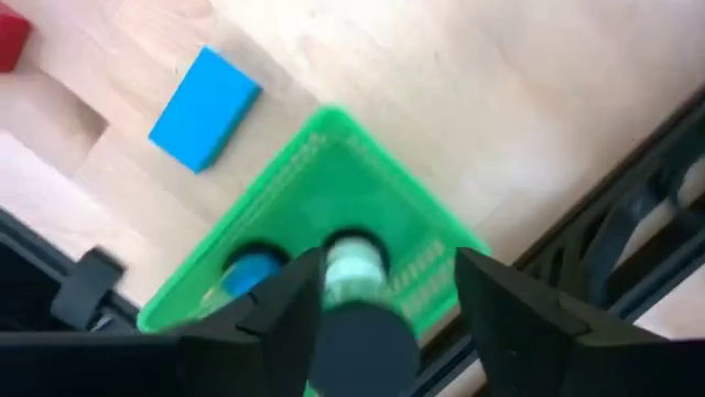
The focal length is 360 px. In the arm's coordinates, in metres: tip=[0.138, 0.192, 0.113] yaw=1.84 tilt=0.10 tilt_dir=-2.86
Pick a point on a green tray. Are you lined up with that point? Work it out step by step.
Green tray: pixel (329, 165)
Going straight down, the gripper lands at: (370, 178)
Offset right in the image: about -0.026 m
Offset up in the image: about 0.008 m
Image right, in the arm's axes = (cos(yaw), sin(yaw)) = (cos(1.84), sin(1.84)) = (-0.266, 0.964)
Image up, in the arm's axes = (-sin(yaw), cos(yaw)) = (-0.964, -0.266)
Move = offset right * image right + offset up * image up = -0.026 * (-0.266, 0.964) + 0.008 * (-0.964, -0.266) = (-0.001, -0.027) m
New position = tip + move = (0.138, 0.192) + (-0.001, -0.027) = (0.137, 0.165) m
Distance to move = sqrt((-0.001)^2 + (-0.027)^2) = 0.027 m
Lined up (within 0.02 m)? 0.027 >= 0.02, so no
